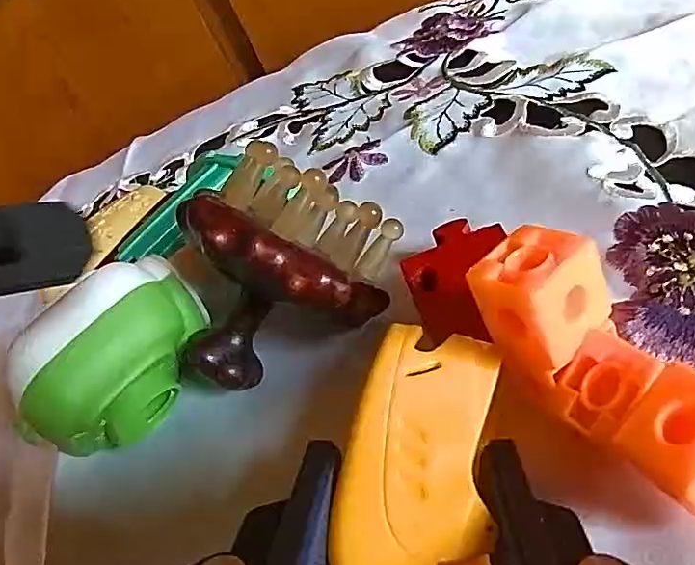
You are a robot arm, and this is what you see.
Can you tell how far the spot near (103, 359) is from the camera, in metres? Digits only.
0.151
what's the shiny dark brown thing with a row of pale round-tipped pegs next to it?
it looks like a glossy dark brown massager with a bumpy bar and a knobbed handle.
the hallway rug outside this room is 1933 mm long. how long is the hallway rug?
the hallway rug is 1933 mm long.
I need to know if the spot at (259, 70) is closer than 0.7m to the camera. True or false?
true
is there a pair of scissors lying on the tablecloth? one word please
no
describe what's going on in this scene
a gripper with dark fingers is reaching over a white tablecloth embroidered with purple flowers and leaves. on the cloth are plastic linking cubes, a yellow plastic object between the fingers, a green and white rounded item, and a shiny brown knobbly object. some orange-brown wood shows at the top left.
